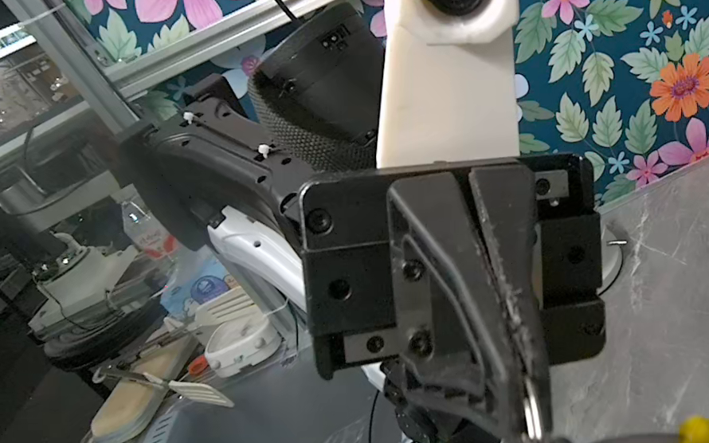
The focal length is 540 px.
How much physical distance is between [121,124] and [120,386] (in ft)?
1.24

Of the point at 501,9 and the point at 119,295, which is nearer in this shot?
the point at 501,9

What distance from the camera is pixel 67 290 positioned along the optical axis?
129.7 cm

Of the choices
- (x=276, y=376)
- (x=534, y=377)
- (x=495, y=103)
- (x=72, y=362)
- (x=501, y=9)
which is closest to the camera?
(x=534, y=377)

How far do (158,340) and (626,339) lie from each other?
672 mm

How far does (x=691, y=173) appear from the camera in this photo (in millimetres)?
617

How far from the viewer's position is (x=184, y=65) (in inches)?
26.70

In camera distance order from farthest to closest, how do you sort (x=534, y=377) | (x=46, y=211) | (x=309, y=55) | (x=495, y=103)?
(x=46, y=211) → (x=309, y=55) → (x=495, y=103) → (x=534, y=377)

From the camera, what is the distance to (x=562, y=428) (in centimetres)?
49.2

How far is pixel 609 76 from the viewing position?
0.65m

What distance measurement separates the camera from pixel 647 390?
0.46 m

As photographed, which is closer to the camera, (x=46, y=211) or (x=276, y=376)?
(x=276, y=376)

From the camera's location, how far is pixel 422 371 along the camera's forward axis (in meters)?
0.16

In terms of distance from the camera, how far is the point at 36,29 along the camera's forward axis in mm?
669

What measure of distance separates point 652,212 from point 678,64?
20.4cm

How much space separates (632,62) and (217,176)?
0.54m

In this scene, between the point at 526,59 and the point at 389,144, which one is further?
the point at 526,59

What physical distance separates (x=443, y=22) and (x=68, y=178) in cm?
77.8

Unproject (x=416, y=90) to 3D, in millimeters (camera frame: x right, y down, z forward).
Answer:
(21, -41, 181)

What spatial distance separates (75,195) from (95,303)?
44.0 cm

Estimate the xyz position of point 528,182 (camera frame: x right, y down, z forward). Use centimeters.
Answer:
(5.3, -1.1, 15.9)

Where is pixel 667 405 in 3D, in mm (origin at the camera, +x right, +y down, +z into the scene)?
(274, 159, 438)

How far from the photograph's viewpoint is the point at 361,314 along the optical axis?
18.2cm
